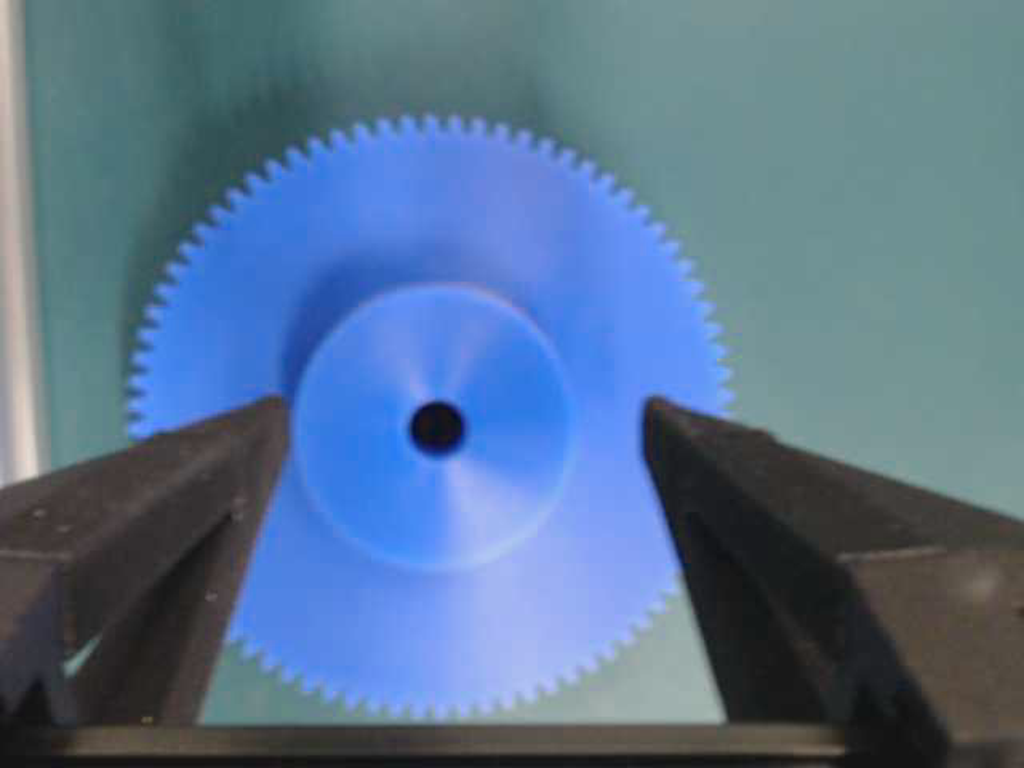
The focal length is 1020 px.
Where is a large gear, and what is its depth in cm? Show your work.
Location: (436, 426)
Opposite edges: (308, 146), (575, 676)
Size in the image = √((575 - 308)² + (676 - 146)²) = 593 px
Physical size ≈ 10.4 cm
Depth = focal length · physical size / size in the image = 1020 · 10.4 / 593 = 17.9 cm
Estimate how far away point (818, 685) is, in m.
0.127
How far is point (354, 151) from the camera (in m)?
0.174
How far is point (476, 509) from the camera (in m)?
0.169
